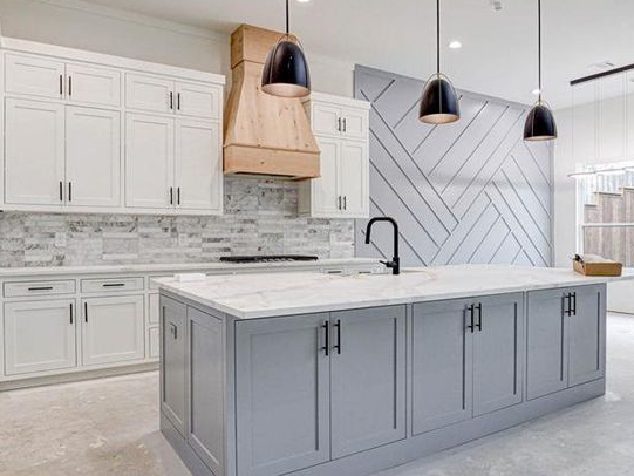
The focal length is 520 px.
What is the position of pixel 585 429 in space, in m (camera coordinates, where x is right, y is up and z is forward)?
(1.56, -1.11, 2.94)

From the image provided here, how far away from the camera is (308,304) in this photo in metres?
2.13

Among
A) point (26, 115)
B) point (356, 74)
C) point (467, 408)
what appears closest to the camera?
point (467, 408)

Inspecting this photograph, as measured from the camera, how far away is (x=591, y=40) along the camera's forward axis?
4.96 meters

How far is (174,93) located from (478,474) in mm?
3772

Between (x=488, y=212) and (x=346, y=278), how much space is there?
4669 mm

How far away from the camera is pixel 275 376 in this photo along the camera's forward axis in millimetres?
2235

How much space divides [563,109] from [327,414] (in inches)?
273

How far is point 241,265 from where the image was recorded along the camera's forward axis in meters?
4.70

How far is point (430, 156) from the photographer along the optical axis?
6.51 m

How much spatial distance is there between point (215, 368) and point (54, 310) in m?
2.38

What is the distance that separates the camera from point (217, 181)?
4848mm

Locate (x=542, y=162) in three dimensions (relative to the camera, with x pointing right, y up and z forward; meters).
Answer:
(3.55, 1.19, 7.83)

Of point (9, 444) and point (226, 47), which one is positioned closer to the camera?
point (9, 444)

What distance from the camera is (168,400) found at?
119 inches

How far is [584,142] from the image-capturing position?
7.32 meters

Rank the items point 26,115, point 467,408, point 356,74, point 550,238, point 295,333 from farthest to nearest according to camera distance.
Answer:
point 550,238, point 356,74, point 26,115, point 467,408, point 295,333

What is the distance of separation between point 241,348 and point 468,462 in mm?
1317

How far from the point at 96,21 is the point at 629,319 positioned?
22.7 ft

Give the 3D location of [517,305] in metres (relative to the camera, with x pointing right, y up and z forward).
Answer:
(1.18, -0.39, 2.98)

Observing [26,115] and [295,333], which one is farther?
[26,115]

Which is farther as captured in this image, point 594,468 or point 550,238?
point 550,238

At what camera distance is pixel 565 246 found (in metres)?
7.77
